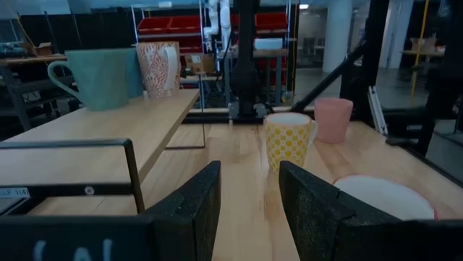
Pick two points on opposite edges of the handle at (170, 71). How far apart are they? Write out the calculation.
Physical size: about 8.6 cm
Edges: (170, 46), (171, 90)
Size in the image = sqrt((171 - 170)^2 + (90 - 46)^2) = 44 px
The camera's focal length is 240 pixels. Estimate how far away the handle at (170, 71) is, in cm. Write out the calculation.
Depth = focal length * physical size / size in the image = 240 * 8.6 / 44 = 46.9 cm
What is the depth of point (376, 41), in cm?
71.7
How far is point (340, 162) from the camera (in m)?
0.489
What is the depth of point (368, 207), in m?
0.065
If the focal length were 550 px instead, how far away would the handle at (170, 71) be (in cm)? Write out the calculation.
Depth = focal length * physical size / size in the image = 550 * 8.6 / 44 = 107.5 cm
